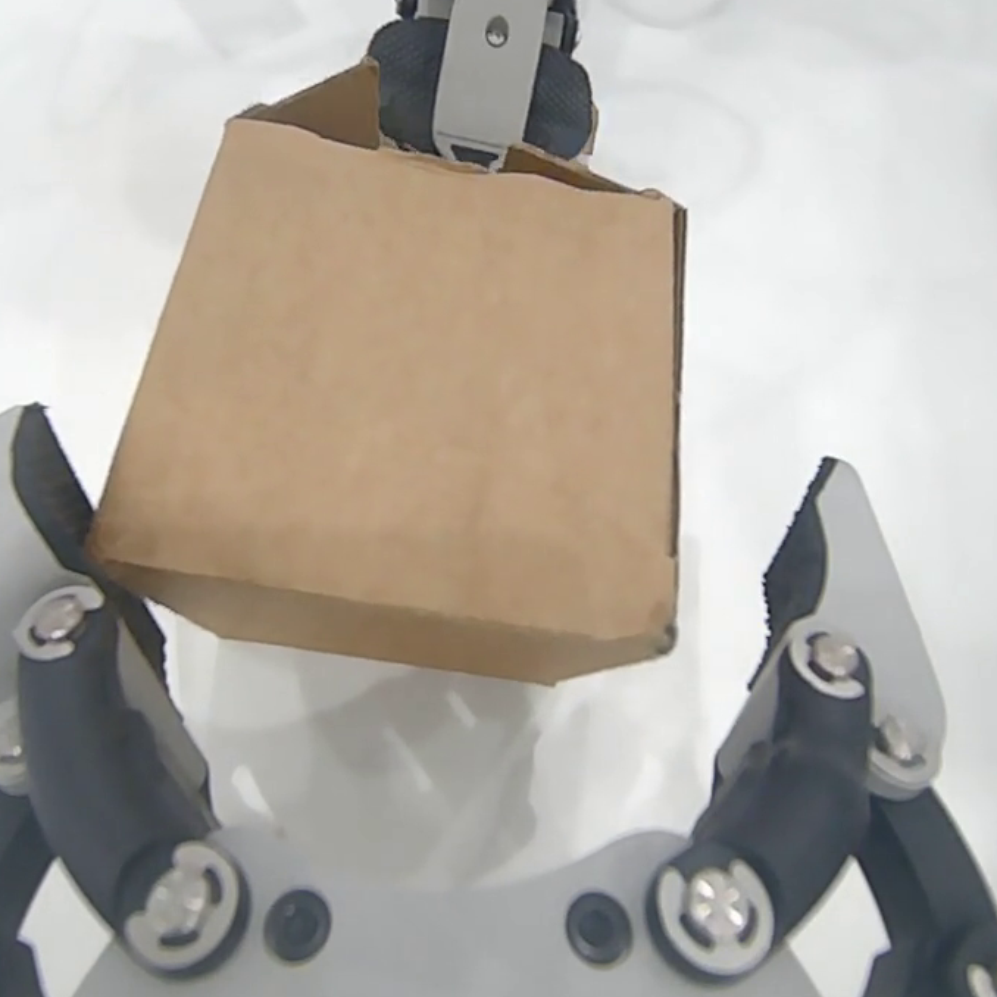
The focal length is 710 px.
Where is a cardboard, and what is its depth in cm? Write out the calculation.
Position in the image: (403, 416)
Edges: (165, 306), (675, 476)
Size in pixels = sqrt((675 - 165)^2 + (476 - 306)^2) = 538 px
Actual size ≈ 8.0 cm
Distance from the camera = focal length * actual size / size in pixels = 710 * 8.0 / 538 = 10.6 cm
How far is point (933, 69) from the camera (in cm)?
27.2
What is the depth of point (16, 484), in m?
0.088
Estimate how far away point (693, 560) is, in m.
0.181
